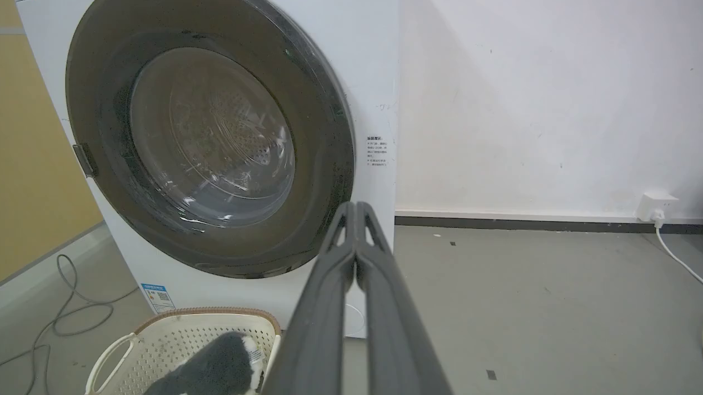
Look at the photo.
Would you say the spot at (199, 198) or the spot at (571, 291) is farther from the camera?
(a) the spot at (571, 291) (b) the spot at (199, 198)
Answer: (a)
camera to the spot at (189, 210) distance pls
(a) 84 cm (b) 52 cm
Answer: (b)
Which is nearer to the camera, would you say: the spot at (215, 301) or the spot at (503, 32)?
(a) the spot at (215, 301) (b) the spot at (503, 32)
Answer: (a)
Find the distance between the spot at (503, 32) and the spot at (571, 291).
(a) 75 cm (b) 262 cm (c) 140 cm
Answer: (a)
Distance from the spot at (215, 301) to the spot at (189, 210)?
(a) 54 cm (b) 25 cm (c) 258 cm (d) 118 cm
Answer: (b)
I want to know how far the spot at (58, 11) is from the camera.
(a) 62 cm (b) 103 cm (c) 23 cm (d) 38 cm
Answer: (d)
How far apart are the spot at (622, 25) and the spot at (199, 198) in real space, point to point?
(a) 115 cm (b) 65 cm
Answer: (a)
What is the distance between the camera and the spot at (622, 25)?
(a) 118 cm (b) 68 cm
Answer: (b)
